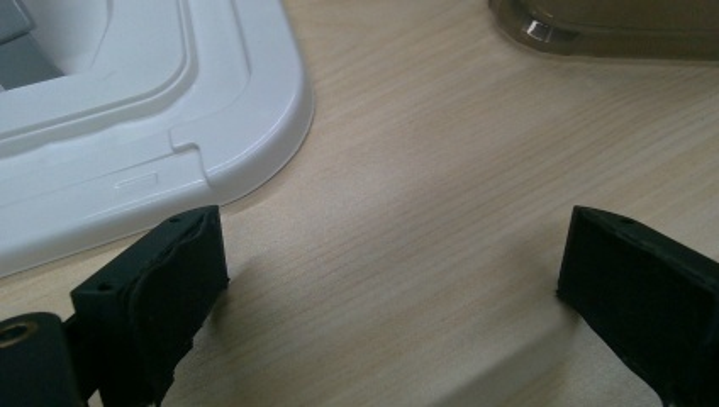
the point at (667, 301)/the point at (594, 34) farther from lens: The point at (594, 34)
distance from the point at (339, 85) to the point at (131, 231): 3 inches
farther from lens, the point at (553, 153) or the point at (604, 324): The point at (553, 153)
